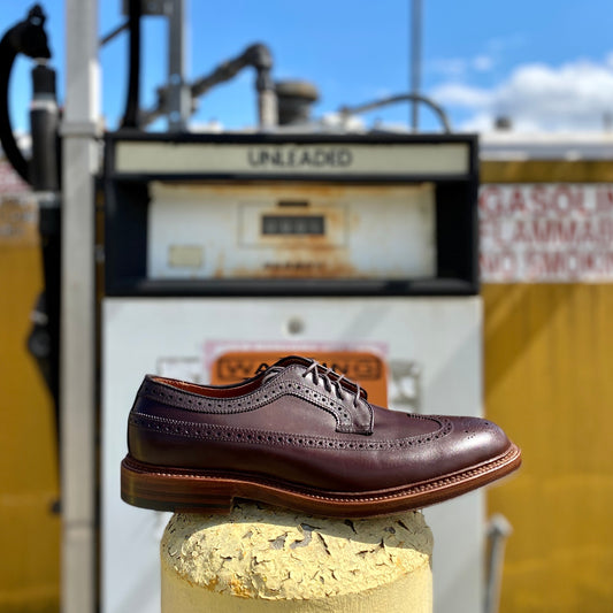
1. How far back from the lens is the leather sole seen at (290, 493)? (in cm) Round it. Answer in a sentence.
The camera is separated from the leather sole seen at (290, 493) by 77 centimeters.
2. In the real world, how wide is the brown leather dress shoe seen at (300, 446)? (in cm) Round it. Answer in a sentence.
To grasp the brown leather dress shoe seen at (300, 446), the gripper must open about 11 centimeters.
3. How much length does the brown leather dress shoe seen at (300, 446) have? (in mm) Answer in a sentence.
Measured along its longest side, the brown leather dress shoe seen at (300, 446) is about 301 millimeters.
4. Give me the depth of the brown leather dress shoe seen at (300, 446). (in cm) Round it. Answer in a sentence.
The brown leather dress shoe seen at (300, 446) appears at a camera distance of 78 centimeters.
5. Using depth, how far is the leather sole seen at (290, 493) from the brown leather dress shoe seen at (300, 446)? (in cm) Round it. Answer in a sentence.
From the leather sole seen at (290, 493) to the brown leather dress shoe seen at (300, 446) it is 4 centimeters.
